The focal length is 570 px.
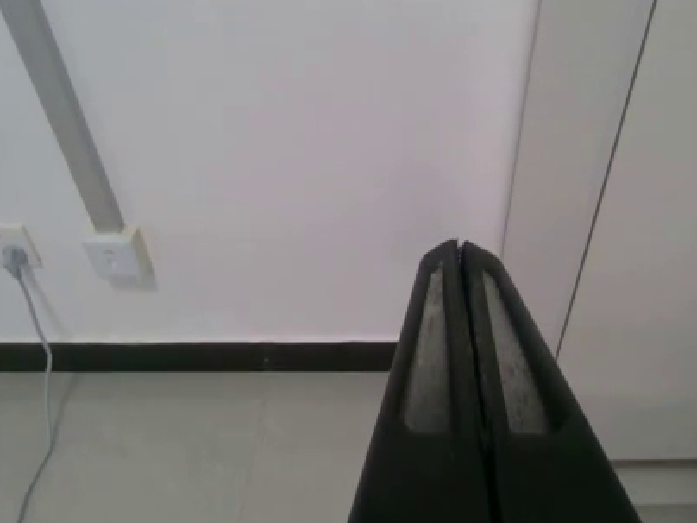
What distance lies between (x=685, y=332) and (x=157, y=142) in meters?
0.716

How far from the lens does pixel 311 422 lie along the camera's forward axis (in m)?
0.973

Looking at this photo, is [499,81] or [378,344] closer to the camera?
[499,81]

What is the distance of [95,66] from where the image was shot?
29.43 inches

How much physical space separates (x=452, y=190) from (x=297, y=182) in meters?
0.226

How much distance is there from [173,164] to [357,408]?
1.643 ft

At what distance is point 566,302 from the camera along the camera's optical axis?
567mm

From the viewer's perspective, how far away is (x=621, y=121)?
0.443m

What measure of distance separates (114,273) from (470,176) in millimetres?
562

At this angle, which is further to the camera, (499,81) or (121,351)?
(121,351)

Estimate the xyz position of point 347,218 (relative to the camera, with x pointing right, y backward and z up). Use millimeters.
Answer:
(0, -856, 65)

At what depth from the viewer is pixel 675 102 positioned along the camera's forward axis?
43.0cm

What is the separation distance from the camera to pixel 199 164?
81.7 cm

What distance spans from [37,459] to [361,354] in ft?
1.816

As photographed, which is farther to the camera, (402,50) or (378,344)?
(378,344)

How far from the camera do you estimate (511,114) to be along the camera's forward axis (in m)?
0.722

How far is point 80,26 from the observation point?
72.1 cm

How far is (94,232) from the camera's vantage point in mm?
881

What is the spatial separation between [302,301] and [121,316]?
12.24 inches

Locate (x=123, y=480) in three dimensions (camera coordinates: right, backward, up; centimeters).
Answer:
(-35.6, -91.7, -35.0)

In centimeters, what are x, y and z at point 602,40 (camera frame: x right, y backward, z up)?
(19.2, -40.9, 16.8)
